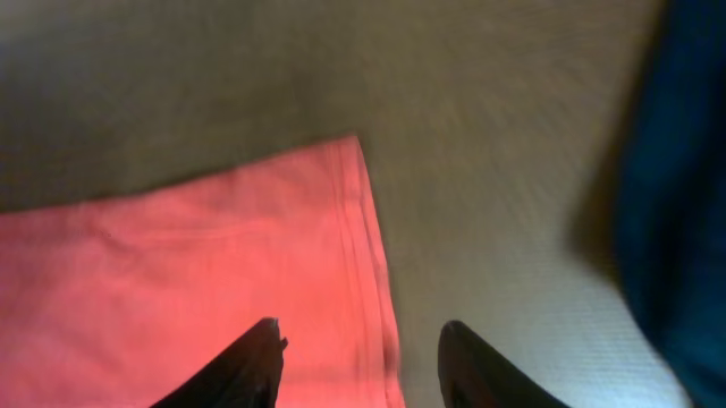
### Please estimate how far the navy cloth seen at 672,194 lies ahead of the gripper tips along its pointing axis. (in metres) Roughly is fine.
0.07 m

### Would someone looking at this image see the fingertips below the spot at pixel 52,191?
yes

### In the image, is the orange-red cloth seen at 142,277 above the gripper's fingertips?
yes

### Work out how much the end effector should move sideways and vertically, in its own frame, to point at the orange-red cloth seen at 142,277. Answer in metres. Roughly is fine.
0.14 m to the left and 0.07 m down

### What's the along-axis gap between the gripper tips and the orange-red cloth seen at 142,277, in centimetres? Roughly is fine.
12 cm

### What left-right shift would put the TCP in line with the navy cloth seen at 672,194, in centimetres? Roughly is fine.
13 cm to the right

